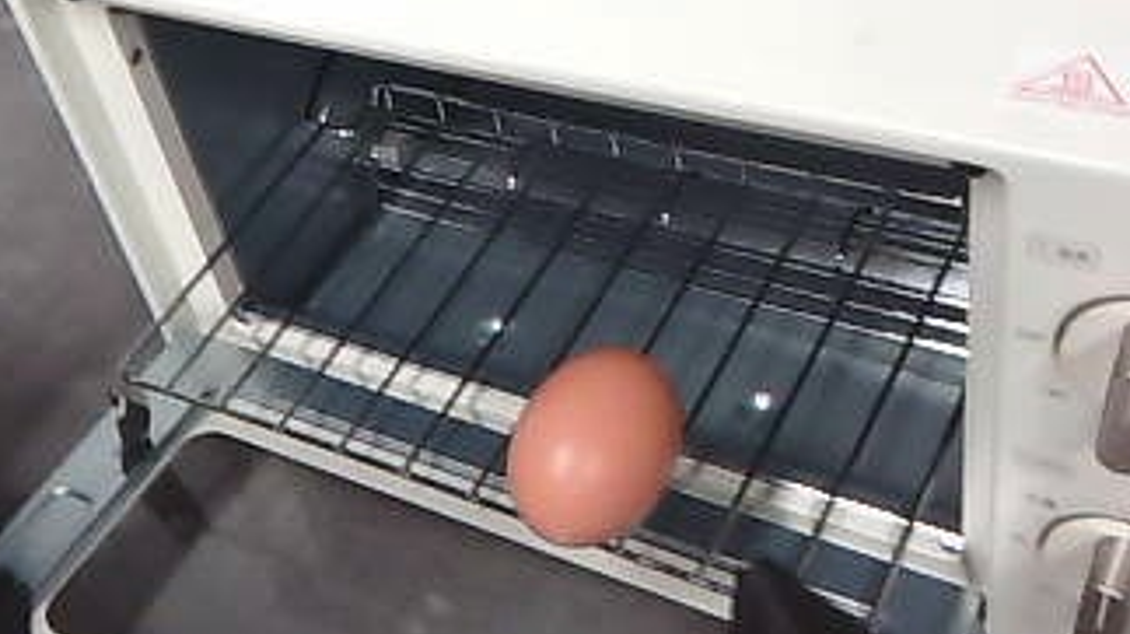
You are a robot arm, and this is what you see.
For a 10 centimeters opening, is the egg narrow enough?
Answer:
yes
